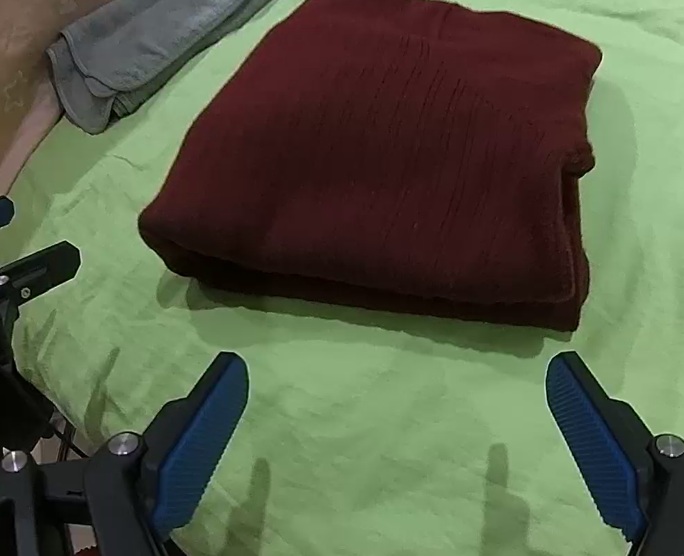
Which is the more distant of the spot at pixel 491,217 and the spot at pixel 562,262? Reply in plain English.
The spot at pixel 491,217, it's more distant.
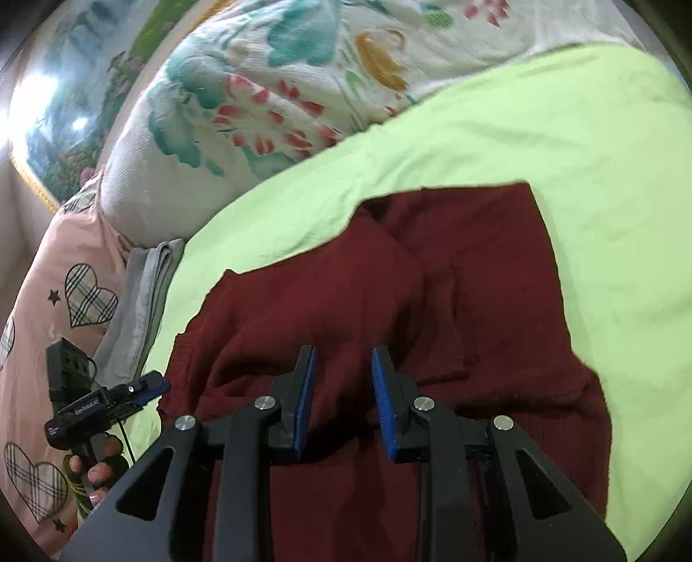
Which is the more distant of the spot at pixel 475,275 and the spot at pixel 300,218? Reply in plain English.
The spot at pixel 300,218, it's more distant.
